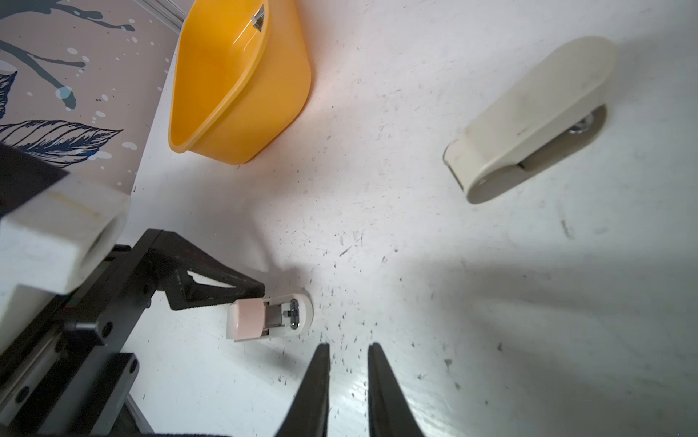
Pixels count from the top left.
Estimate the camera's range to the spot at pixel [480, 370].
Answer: 116 millimetres
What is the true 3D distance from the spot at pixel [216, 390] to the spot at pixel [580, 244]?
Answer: 283 millimetres
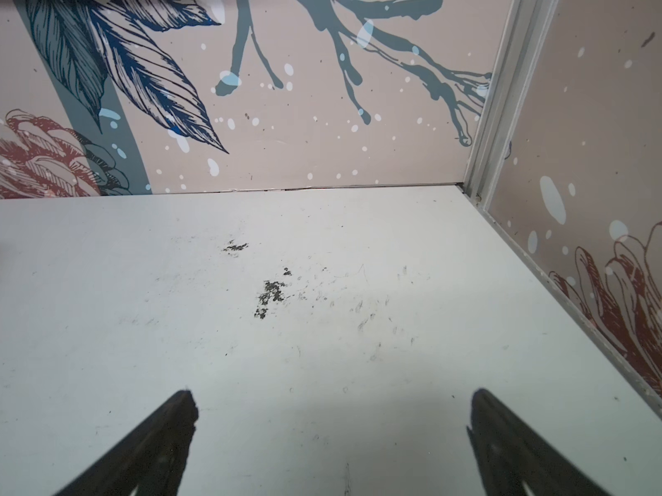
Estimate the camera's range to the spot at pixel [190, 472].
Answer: 172 millimetres
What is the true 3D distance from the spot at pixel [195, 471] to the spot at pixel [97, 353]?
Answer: 136 millimetres
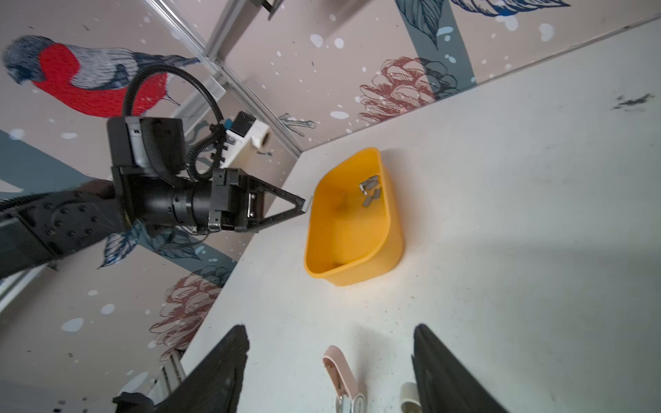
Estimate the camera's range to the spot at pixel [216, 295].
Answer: 742 millimetres
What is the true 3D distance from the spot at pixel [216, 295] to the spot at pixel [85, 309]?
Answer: 293 millimetres
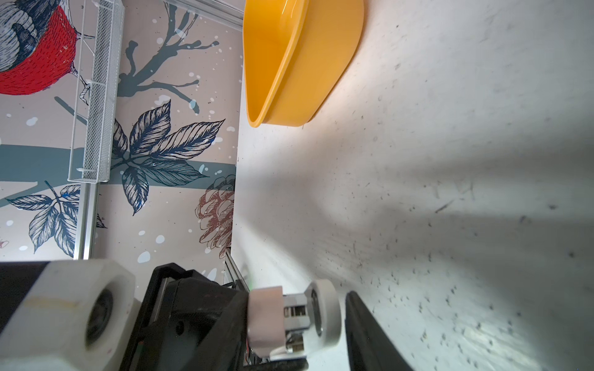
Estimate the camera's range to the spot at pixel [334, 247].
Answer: 198 millimetres
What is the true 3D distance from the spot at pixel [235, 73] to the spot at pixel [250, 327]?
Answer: 781 millimetres
